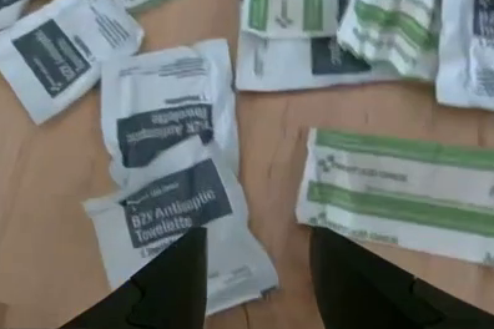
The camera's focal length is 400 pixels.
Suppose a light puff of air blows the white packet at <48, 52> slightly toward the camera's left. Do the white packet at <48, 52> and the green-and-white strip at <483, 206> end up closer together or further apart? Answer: further apart
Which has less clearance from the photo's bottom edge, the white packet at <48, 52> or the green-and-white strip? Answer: the green-and-white strip
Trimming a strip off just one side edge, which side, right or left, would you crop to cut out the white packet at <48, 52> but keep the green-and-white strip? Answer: left
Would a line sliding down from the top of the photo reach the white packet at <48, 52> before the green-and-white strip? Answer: yes
